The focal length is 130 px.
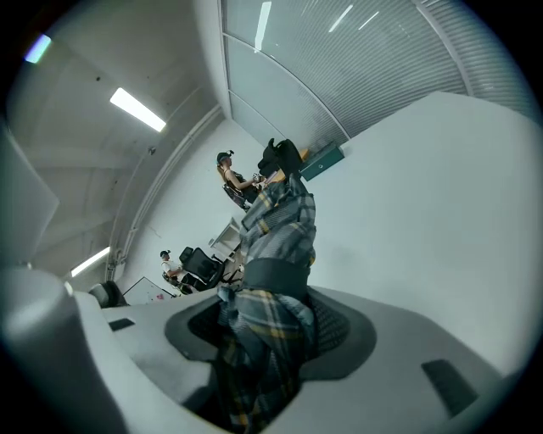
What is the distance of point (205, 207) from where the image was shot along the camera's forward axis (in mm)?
2915

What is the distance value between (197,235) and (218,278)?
162.9 cm

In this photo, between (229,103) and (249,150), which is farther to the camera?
(249,150)

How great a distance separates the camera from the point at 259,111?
165.6 cm

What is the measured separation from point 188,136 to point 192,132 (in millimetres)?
99

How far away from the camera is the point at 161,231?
9.141ft

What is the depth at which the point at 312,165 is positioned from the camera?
0.604 m

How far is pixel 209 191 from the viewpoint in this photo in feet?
9.373

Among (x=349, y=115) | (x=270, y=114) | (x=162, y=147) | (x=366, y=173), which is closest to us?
(x=366, y=173)

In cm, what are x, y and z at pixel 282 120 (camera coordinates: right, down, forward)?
(15.2, -135.0, 153.5)

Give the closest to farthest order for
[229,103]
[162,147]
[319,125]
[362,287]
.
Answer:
[362,287], [319,125], [229,103], [162,147]

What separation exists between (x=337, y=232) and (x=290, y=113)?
1638 millimetres

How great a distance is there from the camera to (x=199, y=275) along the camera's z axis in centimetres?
202.6

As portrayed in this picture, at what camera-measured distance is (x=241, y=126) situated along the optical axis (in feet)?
8.457

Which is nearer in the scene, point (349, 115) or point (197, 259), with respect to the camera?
point (349, 115)

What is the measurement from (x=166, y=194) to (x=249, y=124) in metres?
2.547

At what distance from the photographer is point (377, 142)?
0.374m

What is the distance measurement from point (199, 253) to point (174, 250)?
5.022 ft

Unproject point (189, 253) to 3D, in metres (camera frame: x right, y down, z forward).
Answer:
(-1.488, 0.660, 2.076)

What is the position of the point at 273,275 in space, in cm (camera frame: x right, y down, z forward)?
(0.2, 3.8, 8.0)

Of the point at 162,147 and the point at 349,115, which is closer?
the point at 349,115

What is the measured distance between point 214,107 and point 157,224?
3.155 m

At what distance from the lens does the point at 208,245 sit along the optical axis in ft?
10.147
